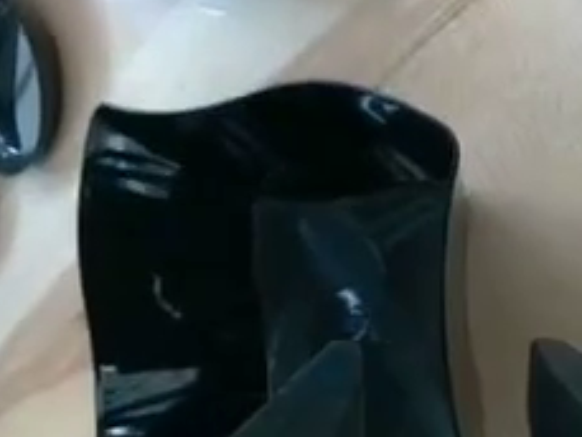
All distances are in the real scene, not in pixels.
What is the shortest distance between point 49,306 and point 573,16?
16.9 centimetres

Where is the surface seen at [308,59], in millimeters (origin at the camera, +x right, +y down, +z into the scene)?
(4, -32, 169)

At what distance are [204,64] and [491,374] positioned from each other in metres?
0.095

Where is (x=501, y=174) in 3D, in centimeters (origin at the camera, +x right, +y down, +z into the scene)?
(3.7, -0.8, 14.1)

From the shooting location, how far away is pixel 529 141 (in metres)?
0.137

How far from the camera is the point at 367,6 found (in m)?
0.158

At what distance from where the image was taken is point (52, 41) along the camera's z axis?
0.230 m

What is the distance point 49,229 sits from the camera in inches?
9.41

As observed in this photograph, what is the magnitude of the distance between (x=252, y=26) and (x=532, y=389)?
106 millimetres

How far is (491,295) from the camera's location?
14.4 centimetres

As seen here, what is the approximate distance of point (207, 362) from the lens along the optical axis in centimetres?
17.0

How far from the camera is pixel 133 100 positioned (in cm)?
20.9

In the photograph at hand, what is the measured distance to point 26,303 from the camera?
25.1 centimetres

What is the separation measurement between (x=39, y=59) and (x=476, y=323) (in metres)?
0.138

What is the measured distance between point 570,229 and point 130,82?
0.119m

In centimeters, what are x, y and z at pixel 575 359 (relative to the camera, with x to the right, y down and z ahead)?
(3.4, 1.7, 9.5)

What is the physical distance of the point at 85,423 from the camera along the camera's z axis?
9.24 inches
